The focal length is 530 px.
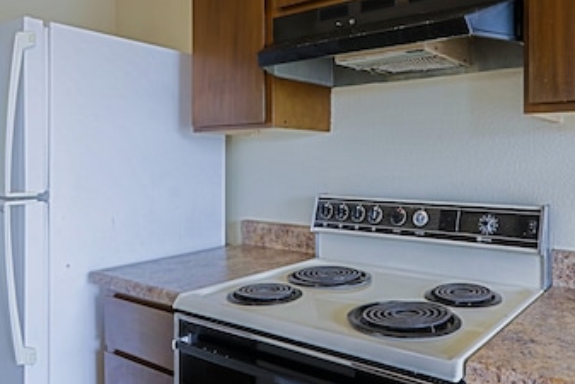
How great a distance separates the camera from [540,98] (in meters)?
1.18

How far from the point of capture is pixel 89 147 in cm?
182

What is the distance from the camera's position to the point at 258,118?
5.89 feet

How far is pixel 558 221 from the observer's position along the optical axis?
1.42 m

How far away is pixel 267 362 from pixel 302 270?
0.50 m

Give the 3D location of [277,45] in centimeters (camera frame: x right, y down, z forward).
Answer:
(-3, -47, 168)

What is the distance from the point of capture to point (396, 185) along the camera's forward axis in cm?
178

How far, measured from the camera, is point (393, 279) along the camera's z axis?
1655 mm

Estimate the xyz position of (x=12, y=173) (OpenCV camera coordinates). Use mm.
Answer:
(-833, -62, 1722)

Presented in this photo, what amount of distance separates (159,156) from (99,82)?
0.35 meters

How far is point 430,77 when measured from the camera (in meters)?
1.67

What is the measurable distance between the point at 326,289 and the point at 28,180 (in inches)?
37.9

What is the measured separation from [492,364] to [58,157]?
1407mm

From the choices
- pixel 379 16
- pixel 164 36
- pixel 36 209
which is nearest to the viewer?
pixel 379 16

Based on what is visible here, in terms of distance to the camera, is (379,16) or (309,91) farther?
(309,91)

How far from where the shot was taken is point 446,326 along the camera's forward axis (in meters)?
1.13

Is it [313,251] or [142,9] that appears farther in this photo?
[142,9]

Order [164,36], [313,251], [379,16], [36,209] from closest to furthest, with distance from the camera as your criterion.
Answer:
[379,16], [36,209], [313,251], [164,36]

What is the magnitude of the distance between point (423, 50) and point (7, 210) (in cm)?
132

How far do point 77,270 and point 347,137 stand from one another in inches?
39.6

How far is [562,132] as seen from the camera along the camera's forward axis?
1399 mm

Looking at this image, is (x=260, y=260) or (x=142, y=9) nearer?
(x=260, y=260)

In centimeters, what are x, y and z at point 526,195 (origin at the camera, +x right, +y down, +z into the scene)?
(70, 1, 148)
